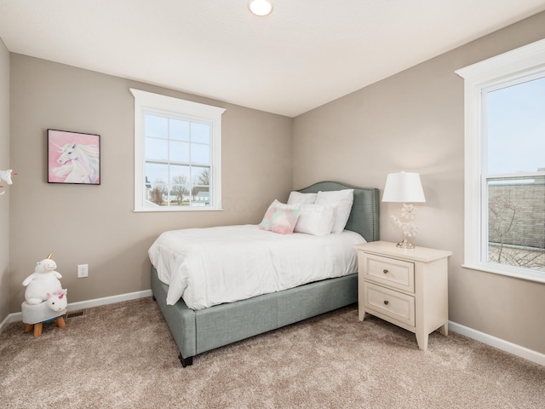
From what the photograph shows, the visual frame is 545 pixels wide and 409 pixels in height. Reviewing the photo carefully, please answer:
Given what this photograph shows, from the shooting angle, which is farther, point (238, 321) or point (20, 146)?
point (20, 146)

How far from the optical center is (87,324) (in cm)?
235

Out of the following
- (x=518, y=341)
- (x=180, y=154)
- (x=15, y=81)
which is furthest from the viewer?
(x=180, y=154)

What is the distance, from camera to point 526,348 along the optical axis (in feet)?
6.10

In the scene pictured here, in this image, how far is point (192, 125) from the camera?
3404 mm

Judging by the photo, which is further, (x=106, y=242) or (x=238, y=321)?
(x=106, y=242)

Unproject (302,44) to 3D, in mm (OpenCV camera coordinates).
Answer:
(259, -1369, 2246)

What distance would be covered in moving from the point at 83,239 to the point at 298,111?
3189mm

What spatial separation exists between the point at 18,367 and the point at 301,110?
391cm

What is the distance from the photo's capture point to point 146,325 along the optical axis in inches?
91.6

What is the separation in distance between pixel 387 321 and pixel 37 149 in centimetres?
361

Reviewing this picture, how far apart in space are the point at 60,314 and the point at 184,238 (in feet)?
3.93

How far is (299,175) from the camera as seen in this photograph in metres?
4.11

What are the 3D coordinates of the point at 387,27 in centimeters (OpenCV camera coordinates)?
(88, -136, 202)

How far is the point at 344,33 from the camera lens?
82.6 inches

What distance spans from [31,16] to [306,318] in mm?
3165

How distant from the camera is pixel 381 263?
2.23m

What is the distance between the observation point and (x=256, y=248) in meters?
2.09

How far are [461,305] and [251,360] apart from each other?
1798 millimetres

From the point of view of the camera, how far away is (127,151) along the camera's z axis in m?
2.92

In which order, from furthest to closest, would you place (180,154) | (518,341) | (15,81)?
(180,154), (15,81), (518,341)

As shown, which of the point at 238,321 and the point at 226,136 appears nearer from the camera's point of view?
the point at 238,321

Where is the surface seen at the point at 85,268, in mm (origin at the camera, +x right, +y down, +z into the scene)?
(-1938, 666, 2715)
